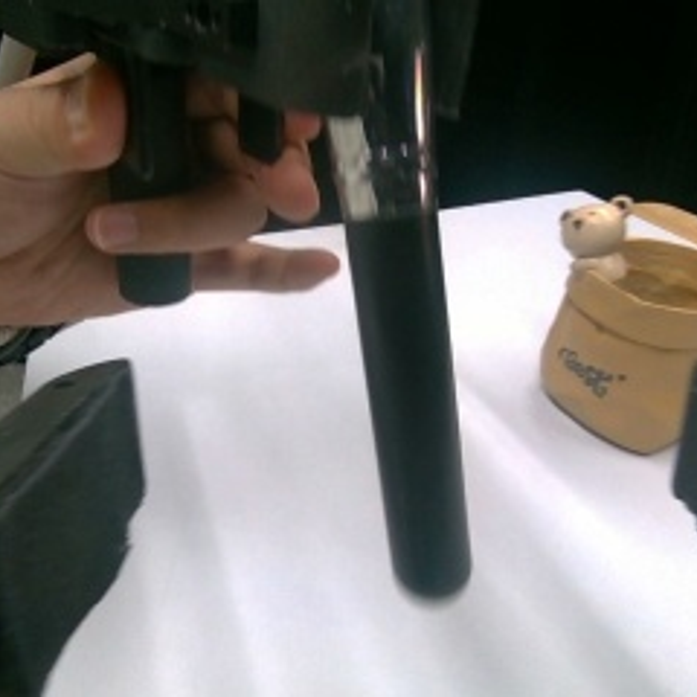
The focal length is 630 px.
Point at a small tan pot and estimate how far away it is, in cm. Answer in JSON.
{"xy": [640, 326], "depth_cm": 26.3}
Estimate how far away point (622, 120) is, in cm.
122.2
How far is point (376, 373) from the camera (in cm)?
11.6
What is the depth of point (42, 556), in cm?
6.8
